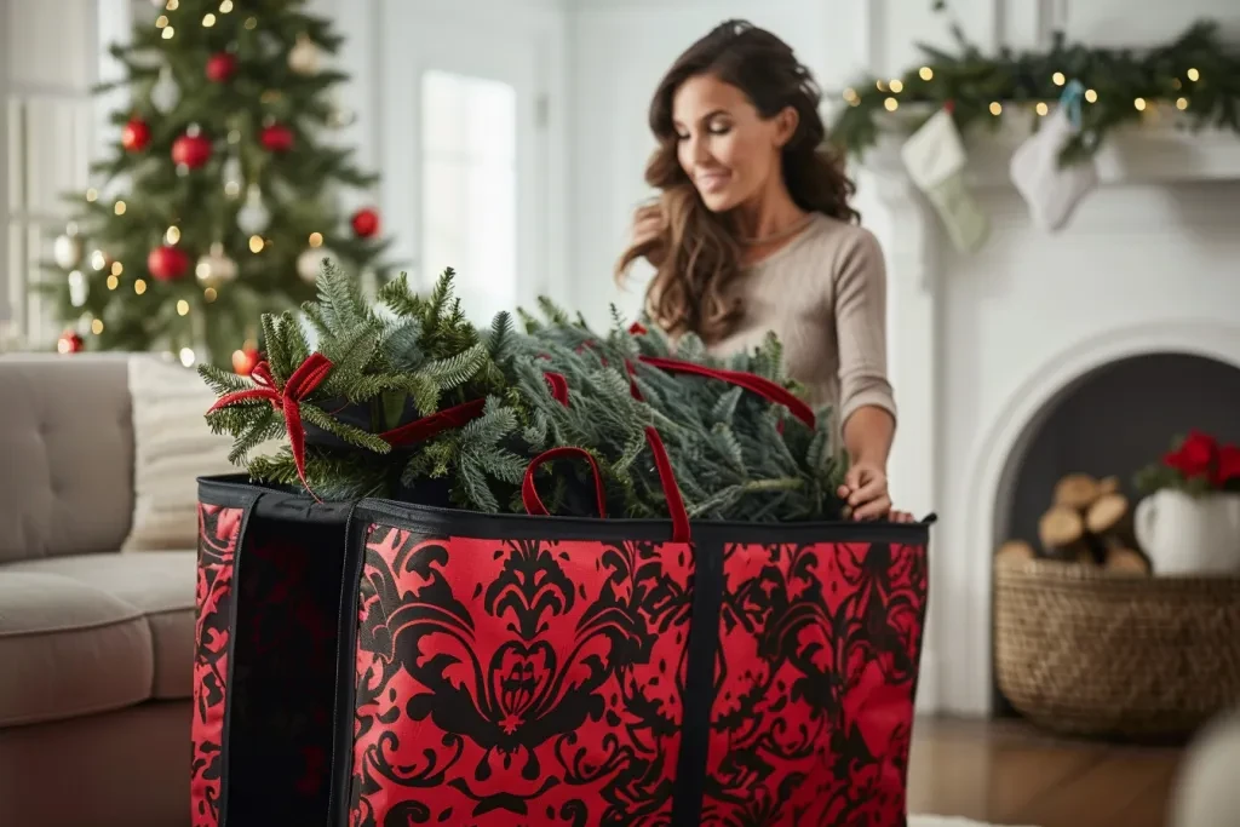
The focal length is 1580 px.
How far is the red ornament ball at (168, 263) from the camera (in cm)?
455.5
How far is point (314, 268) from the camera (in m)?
4.664
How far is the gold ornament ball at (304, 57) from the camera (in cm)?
478.9
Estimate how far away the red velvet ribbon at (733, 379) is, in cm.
163.4
